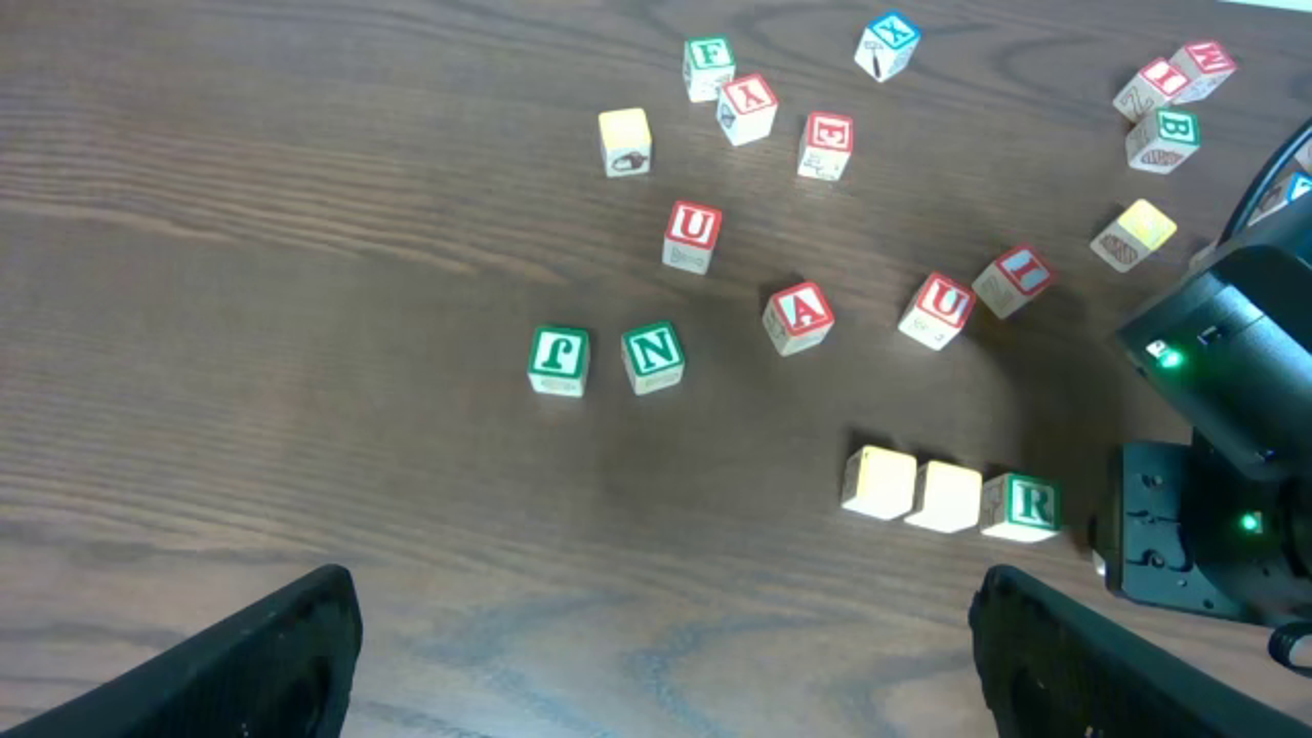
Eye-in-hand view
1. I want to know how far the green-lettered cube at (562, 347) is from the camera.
37.5 cm
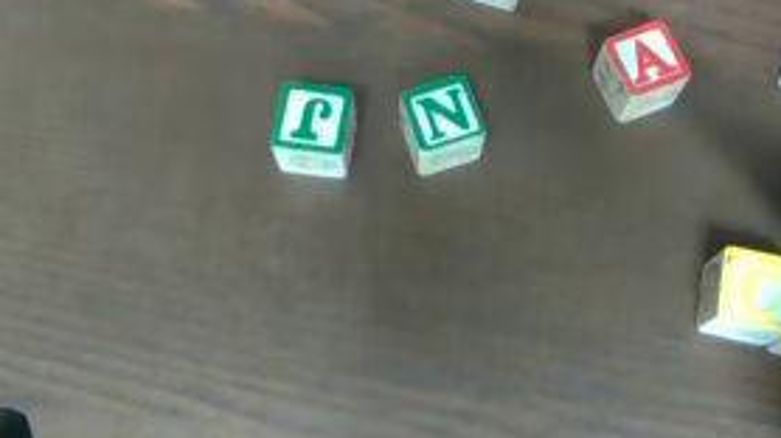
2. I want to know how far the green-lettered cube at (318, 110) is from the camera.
37.5 cm
